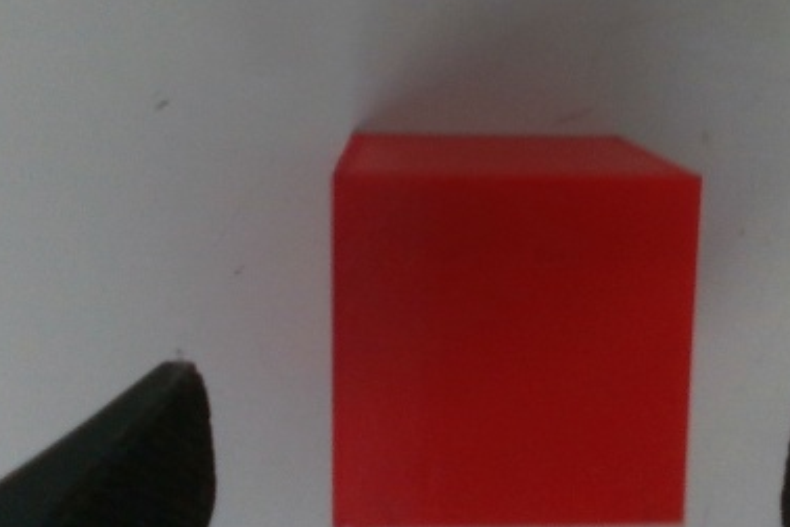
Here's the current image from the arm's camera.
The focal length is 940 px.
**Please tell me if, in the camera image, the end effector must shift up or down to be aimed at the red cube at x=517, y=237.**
Up

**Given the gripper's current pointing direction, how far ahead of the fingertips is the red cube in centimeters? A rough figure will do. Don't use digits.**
Two centimetres

